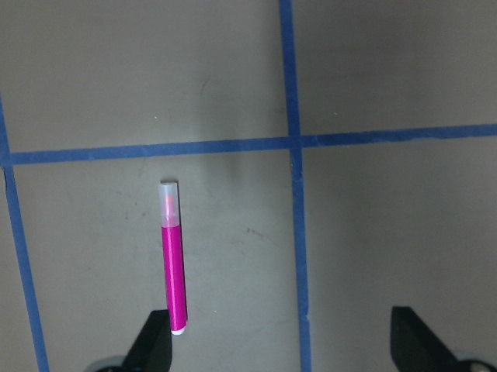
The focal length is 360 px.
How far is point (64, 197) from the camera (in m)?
0.302
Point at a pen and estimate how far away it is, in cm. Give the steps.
Position in the image: (168, 189)
Opposite edges: (167, 182), (178, 334)
Size in the image = √((178 − 167)² + (334 − 182)²) = 152 px
Physical size ≈ 13.7 cm
Depth = focal length × physical size ÷ size in the image = 360 × 13.7 ÷ 152 = 32.4 cm
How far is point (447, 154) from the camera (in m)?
0.300
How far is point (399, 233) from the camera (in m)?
0.312
